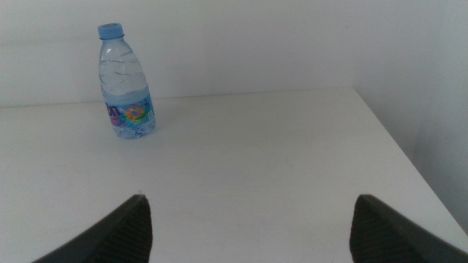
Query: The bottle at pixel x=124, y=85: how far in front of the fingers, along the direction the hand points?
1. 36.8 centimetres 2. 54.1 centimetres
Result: 1
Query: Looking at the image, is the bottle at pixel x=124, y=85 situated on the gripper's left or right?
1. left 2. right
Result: 1
